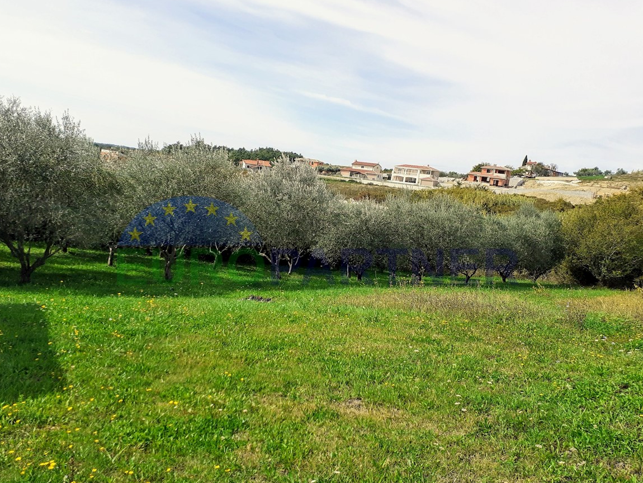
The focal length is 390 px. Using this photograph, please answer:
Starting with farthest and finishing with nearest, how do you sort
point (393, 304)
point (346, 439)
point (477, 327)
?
point (393, 304) > point (477, 327) > point (346, 439)

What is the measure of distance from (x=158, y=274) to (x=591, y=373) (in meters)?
21.8

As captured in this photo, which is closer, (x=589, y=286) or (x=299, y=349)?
(x=299, y=349)

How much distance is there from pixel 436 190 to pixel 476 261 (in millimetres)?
41327

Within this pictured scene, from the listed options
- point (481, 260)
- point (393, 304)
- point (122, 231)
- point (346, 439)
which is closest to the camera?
point (346, 439)

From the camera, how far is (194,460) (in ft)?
17.9

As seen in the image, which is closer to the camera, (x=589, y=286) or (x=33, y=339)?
(x=33, y=339)

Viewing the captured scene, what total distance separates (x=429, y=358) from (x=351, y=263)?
59.6 ft

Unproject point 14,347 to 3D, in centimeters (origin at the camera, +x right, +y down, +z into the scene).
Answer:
(-657, 227, 832)

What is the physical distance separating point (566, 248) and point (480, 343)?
94.5 ft

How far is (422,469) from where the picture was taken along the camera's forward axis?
18.5 ft

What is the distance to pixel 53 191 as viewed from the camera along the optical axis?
17175 mm

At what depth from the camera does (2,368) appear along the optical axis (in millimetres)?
7305

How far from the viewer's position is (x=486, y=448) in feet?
20.2

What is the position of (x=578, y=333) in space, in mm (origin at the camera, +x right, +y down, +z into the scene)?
(8442, 3008, 12908)

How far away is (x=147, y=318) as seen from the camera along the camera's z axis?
37.2 feet

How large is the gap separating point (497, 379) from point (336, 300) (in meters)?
9.33

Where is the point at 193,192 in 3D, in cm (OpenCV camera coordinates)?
(-705, -268, 2151)

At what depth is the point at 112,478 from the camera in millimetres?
4936

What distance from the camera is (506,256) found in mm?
32606

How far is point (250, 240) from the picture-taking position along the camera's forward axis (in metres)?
26.8

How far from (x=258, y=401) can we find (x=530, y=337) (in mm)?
9270
